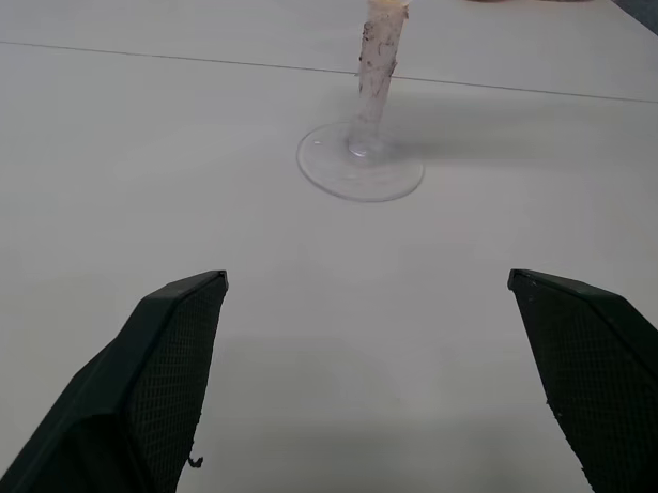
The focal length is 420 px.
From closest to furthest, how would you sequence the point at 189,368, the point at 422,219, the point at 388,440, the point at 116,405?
the point at 116,405
the point at 189,368
the point at 388,440
the point at 422,219

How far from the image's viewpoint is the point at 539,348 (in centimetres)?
9.0

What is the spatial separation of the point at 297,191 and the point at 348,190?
0.03 m

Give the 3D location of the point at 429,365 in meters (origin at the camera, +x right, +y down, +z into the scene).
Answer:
(0.038, 0.045, 0.160)

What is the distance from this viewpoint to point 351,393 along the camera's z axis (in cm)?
15.1

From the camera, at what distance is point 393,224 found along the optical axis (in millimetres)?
221

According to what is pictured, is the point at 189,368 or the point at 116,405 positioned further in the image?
the point at 189,368

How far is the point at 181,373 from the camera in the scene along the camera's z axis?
2.86 inches

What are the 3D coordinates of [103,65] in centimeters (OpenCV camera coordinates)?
(-16.2, -13.0, 29.9)

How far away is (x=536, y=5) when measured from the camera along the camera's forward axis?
49.0cm

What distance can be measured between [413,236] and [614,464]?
15.5 cm

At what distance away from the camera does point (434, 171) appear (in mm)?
255

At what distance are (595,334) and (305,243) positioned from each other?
0.14 m

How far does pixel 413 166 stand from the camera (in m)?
0.25

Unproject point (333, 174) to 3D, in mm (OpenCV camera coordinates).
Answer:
(3, -41, 239)

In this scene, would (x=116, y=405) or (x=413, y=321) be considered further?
(x=413, y=321)

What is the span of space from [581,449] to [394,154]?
8.09 inches

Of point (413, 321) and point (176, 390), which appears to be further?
point (413, 321)

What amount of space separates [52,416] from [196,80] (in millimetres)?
285

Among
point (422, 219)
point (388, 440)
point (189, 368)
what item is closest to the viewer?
point (189, 368)

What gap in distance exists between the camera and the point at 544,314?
88mm

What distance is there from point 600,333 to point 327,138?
21.2 centimetres

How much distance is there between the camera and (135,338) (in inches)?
2.58
